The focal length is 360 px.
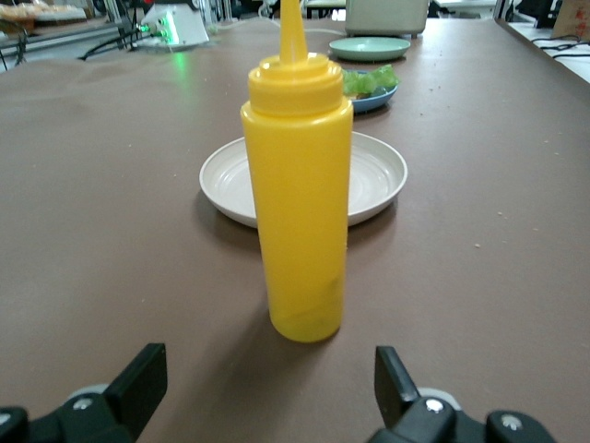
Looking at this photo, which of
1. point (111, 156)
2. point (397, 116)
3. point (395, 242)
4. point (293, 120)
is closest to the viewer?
point (293, 120)

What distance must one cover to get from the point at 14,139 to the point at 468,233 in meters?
0.60

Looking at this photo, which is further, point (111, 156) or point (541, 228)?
point (111, 156)

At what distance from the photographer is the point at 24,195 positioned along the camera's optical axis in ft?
1.22

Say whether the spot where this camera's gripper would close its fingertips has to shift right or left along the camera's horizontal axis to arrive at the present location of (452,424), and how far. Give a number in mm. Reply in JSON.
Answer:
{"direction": "right", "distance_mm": 54}

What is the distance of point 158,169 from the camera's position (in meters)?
0.41

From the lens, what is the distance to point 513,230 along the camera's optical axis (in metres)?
0.30

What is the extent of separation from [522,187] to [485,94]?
1.073 ft

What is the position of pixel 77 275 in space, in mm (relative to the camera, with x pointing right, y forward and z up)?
(-166, 268, -40)

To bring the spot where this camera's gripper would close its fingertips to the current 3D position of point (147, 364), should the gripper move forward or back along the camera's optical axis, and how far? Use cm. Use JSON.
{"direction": "back", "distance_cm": 3.2}

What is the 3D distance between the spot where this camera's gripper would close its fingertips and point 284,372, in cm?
4.1

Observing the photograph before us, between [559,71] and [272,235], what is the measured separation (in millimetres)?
835

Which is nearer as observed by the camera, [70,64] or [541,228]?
[541,228]

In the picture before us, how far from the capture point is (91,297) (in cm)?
24.8

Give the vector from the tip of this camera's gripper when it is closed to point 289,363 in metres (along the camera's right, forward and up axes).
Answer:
(0.007, 0.038, -0.020)

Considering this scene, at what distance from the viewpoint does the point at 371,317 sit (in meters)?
0.23

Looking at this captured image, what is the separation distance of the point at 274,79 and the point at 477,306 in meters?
0.20

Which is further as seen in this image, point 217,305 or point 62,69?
point 62,69

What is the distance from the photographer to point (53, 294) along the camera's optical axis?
0.25 metres

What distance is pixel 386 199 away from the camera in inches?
11.22

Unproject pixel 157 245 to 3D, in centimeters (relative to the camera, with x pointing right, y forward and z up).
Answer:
(-11.6, 29.4, -1.9)

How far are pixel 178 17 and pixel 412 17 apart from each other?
693 millimetres

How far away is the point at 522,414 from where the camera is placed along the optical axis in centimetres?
9.7

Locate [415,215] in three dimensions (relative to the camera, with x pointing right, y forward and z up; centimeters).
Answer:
(10.5, 31.9, 0.7)

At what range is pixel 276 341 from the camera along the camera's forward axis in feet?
0.70

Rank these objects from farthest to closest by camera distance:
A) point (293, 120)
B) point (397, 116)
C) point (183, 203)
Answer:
point (397, 116), point (183, 203), point (293, 120)

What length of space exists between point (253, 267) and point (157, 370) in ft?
0.44
